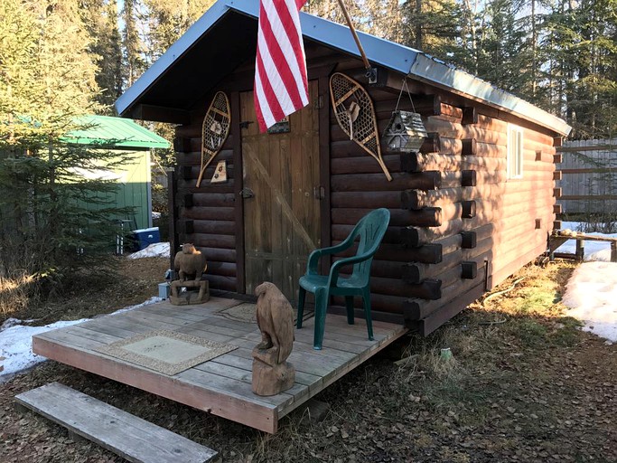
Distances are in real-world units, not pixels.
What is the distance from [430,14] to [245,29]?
14.9m

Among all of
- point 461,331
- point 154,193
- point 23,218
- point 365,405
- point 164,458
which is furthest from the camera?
point 154,193

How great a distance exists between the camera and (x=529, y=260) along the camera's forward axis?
7.67 metres

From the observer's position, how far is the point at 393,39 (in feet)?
63.7

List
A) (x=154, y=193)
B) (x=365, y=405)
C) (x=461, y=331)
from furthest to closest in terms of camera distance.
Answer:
(x=154, y=193) > (x=461, y=331) > (x=365, y=405)

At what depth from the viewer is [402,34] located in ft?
61.7

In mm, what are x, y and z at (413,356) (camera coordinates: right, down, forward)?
(879, 1049, 4172)

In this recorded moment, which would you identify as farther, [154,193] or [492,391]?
[154,193]

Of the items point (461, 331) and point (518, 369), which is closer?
point (518, 369)

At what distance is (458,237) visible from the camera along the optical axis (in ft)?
16.0

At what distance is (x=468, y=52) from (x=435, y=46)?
119 cm

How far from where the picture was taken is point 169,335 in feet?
13.5

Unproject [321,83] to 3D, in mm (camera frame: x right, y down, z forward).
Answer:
(116, -1350, 4547)

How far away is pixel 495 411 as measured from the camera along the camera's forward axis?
3453 millimetres

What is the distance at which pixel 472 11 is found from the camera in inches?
722

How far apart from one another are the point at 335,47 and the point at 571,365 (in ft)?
10.7

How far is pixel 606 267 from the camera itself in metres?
7.36

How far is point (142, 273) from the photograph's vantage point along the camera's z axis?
8.88 meters

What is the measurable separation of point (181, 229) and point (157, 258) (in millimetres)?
5084

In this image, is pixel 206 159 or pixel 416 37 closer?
pixel 206 159

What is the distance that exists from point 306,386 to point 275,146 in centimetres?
262

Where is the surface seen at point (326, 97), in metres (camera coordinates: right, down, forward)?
(0.16, -1.22, 4.53)

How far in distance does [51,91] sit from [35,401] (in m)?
5.42
